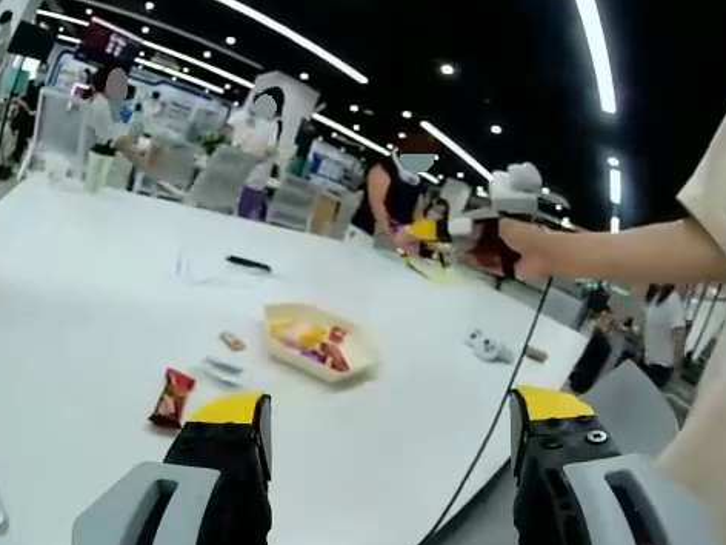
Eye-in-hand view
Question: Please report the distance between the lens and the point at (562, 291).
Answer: Around 176.4 inches.

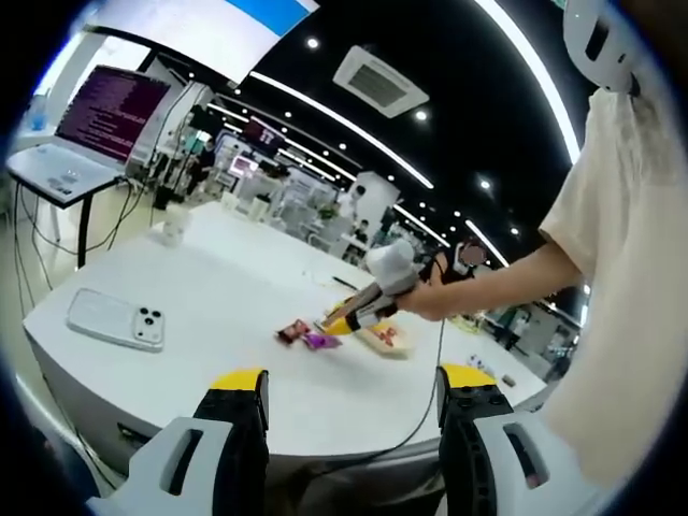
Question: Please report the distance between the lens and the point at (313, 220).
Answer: Around 123.8 inches.

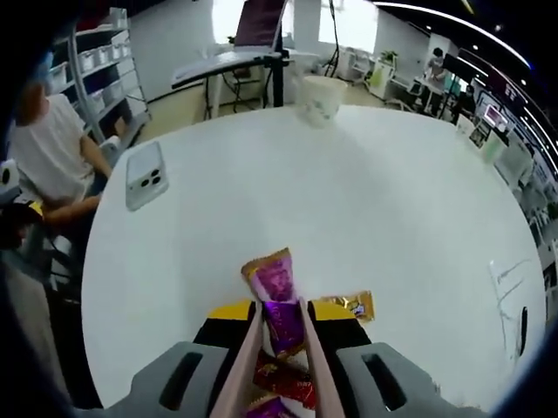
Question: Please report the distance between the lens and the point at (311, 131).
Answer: Around 11.2 inches.

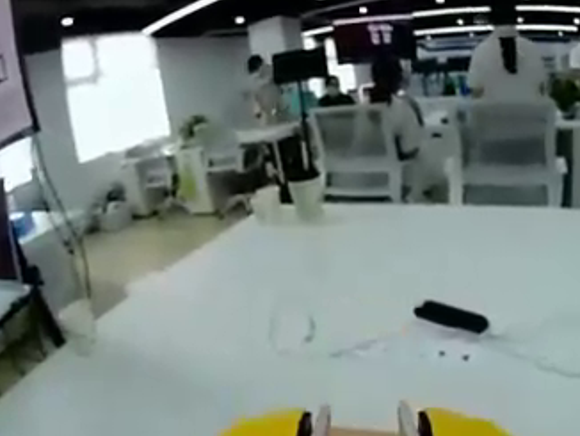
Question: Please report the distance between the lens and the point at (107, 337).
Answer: Around 25.8 inches.

